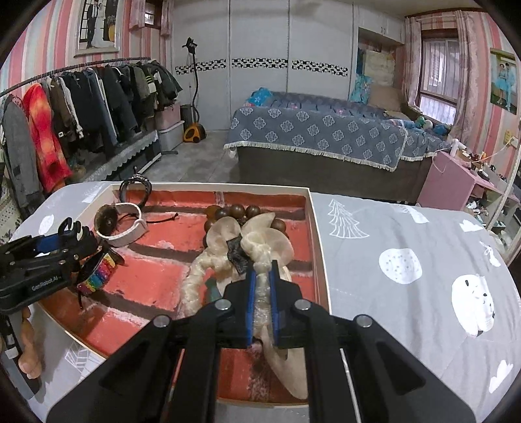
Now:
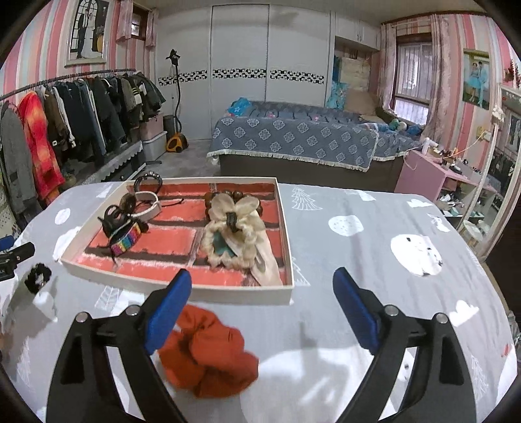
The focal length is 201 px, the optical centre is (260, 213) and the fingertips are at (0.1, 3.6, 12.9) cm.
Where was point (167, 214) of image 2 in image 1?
[154, 236]
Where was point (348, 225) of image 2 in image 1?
[404, 266]
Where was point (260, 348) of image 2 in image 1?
out of view
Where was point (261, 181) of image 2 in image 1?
[287, 192]
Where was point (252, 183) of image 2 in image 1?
[274, 194]
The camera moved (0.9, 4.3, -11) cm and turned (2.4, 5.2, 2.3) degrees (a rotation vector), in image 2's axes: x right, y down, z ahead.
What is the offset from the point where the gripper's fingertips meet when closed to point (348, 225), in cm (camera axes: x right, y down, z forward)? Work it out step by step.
In image 1: (404, 266)
Lens distortion: too large to triangulate
Estimated depth: about 30.8 cm
Right of the camera: about 14.4 cm
Down from the camera: about 2.0 cm
Offset = (right, down, depth) - fingertips = (14.4, 2.0, 30.8) - (0.1, 3.6, 12.9) = (14.3, -1.6, 17.9) cm
Between the fingers? no
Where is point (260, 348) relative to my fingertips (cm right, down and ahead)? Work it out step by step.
In image 1: out of view, so can't triangulate
Estimated depth: about 16.0 cm
Right of the camera: about 0.0 cm
Down from the camera: about 12.8 cm
Offset = (right, down, depth) - fingertips = (0.0, 12.8, 16.0) - (0.1, 3.6, 12.9) = (-0.1, 9.2, 3.1) cm
Between the fingers? no
